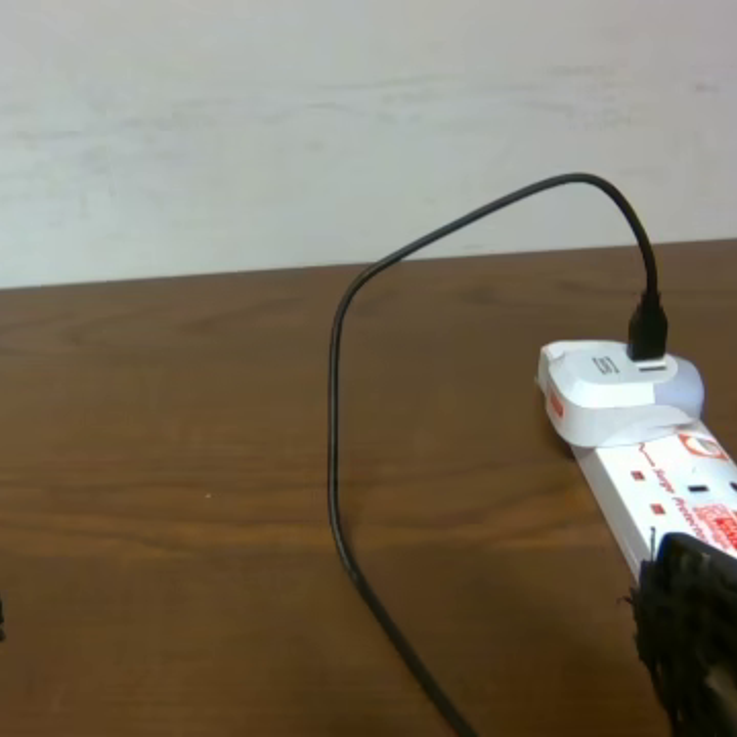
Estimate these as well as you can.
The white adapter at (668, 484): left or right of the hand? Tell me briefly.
That's right.

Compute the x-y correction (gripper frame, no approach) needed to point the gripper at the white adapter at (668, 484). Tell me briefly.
Move 16.9 cm right and 10.4 cm down.

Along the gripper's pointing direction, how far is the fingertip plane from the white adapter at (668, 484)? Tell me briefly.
About 18.3 cm along the axis.

